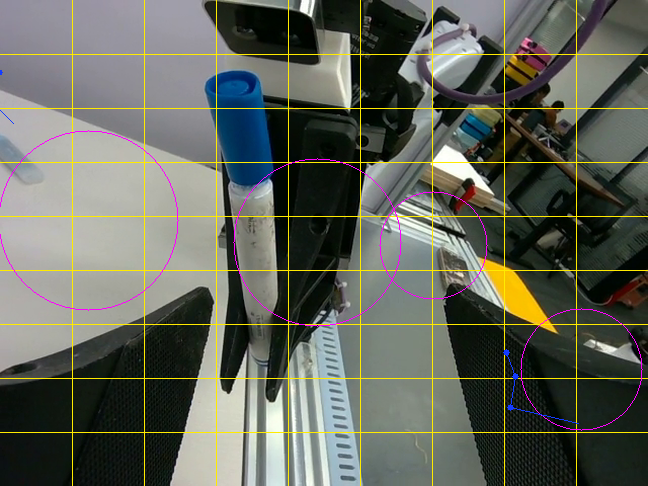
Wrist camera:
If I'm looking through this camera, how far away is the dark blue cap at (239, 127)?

It's about 0.109 m away.

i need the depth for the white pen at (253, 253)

About 0.145 m from the camera.

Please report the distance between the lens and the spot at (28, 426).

It's about 0.061 m away.

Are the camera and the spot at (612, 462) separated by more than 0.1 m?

Nope.

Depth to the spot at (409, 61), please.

Its depth is about 0.365 m.

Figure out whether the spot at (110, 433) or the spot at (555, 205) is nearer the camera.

The spot at (110, 433) is closest.

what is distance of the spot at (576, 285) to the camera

Looks like 3.914 m.

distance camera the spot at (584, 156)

Around 4.212 m.

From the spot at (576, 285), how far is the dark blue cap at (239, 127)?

About 4.564 m.

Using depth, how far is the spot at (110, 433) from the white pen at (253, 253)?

roughly 0.075 m

